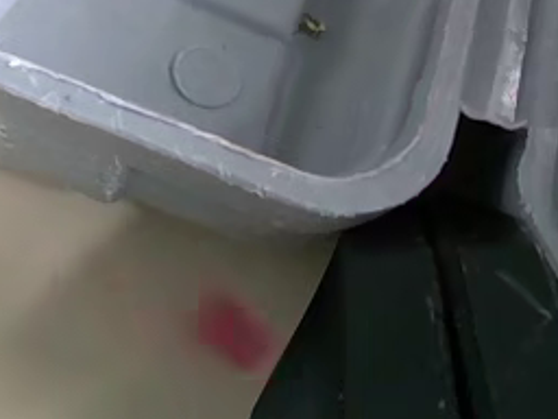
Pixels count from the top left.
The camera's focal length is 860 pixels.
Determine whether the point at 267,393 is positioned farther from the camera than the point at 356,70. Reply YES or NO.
NO

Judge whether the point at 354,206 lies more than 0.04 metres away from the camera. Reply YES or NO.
YES

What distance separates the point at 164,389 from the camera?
0.089 metres

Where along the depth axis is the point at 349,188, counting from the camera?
0.080 metres

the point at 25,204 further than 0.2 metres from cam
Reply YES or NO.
NO

